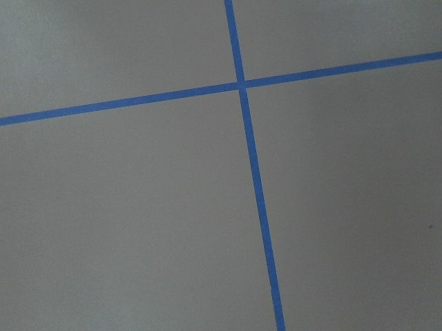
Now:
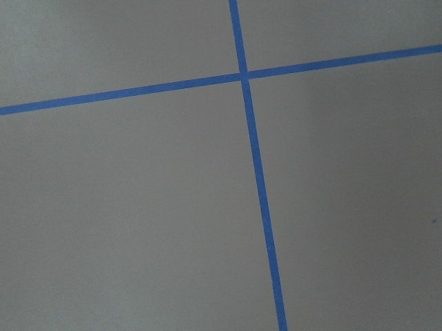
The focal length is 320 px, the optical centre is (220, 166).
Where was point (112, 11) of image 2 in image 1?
[111, 22]
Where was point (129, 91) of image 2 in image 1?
[128, 100]
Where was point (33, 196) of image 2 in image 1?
[35, 205]
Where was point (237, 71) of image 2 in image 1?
[235, 80]
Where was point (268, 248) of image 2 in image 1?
[266, 255]
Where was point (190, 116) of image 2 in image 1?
[189, 125]
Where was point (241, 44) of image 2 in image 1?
[238, 53]
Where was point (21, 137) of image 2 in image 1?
[23, 147]
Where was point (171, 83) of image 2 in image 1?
[170, 93]
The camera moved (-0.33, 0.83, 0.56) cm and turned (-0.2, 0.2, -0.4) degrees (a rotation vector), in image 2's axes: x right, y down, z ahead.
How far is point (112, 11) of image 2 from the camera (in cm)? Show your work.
In image 1: (111, 22)
Lens distortion: small
With the camera's turn undone = (111, 22) rotated by (0.2, -0.2, 0.4) degrees = (111, 20)
Parallax in y = 20 - 11 = 9 px, too small to triangulate
Depth ≈ 40.4 cm
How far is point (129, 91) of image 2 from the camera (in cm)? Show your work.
In image 1: (128, 100)
Lens distortion: small
With the camera's turn undone = (128, 100) rotated by (0.2, -0.2, 0.4) degrees = (127, 98)
Parallax in y = 98 - 91 = 7 px, too small to triangulate
Depth ≈ 40.0 cm
